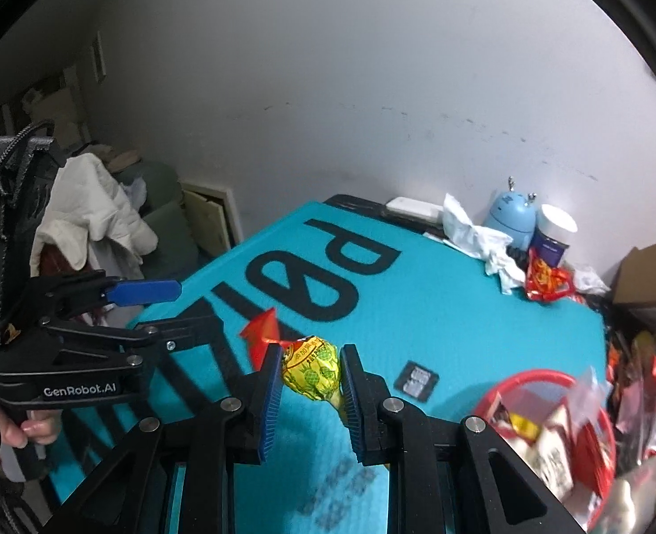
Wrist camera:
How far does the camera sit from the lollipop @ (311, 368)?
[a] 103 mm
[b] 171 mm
a
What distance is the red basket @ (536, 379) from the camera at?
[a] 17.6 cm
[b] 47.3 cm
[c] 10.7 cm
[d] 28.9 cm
a
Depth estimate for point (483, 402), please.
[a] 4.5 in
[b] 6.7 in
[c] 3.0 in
b
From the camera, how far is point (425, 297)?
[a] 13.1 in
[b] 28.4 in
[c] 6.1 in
a
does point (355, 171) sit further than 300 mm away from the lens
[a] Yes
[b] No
a
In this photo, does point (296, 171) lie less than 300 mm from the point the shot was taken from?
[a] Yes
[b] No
b
